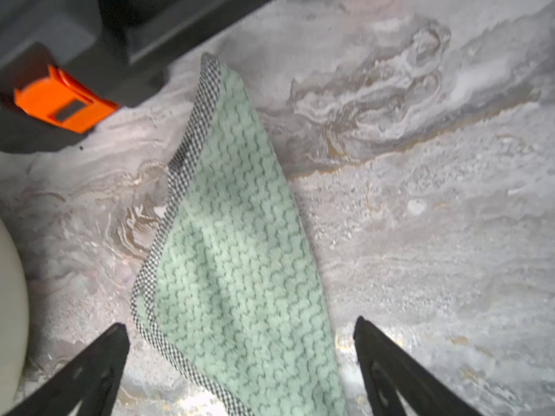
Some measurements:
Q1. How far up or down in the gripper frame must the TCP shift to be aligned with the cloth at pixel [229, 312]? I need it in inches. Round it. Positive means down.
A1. 2

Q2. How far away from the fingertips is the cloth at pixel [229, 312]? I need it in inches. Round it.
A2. 3

